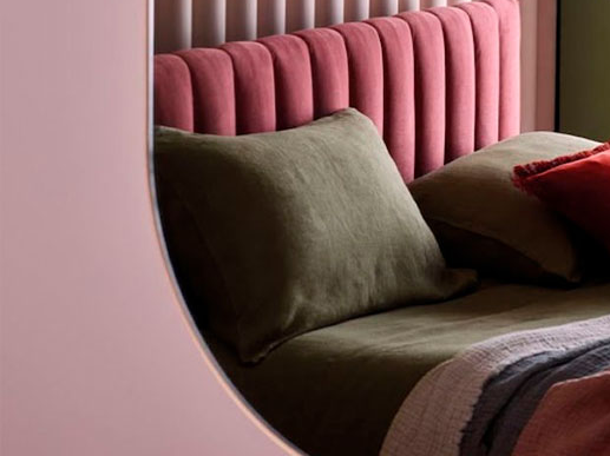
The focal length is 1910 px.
the pink velvet headboard @ (363,71) depth (from camera) (m) ... 4.46
the olive green linen pillow @ (294,230) depth (from camera) (m) ... 4.40
the surface at (537,191) depth (from camera) (m) ... 4.10
the surface at (284,90) depth (from camera) (m) ... 4.49
the surface at (65,191) depth (from camera) (m) ... 4.71
